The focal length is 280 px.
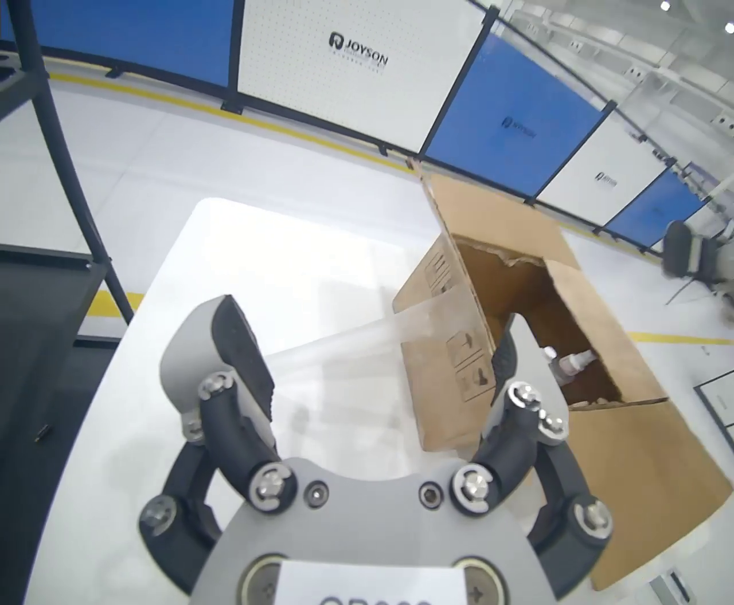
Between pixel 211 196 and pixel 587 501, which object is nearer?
pixel 587 501

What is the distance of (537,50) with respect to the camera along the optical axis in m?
1.74

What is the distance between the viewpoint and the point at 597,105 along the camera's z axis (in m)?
2.05

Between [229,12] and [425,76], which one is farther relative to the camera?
[425,76]

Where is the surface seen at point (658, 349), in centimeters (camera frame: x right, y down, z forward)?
(239.5, 39.3, 214.1)

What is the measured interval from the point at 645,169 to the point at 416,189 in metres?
2.47

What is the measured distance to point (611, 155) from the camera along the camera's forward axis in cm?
239.7

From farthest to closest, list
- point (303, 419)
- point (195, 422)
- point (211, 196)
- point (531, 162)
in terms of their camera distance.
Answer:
point (531, 162)
point (211, 196)
point (303, 419)
point (195, 422)

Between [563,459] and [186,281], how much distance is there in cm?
41.7

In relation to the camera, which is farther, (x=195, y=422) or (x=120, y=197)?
(x=120, y=197)

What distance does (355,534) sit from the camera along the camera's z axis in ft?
0.17

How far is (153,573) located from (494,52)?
265.3 centimetres

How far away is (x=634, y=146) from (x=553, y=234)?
3.09m

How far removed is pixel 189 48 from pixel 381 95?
4.099ft

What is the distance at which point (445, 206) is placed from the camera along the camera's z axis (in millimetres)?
385

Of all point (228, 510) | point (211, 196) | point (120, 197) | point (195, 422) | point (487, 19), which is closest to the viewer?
point (195, 422)

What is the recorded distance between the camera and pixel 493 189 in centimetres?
261.3

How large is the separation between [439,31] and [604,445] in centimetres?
234.1

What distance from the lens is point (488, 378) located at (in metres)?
0.26

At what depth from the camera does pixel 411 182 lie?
217.9 cm

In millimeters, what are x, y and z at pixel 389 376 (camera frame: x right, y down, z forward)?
(23, 104, 387)

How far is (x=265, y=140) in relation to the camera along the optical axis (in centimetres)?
177.4

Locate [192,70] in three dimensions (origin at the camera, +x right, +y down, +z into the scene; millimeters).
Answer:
(-1167, -1505, 1654)
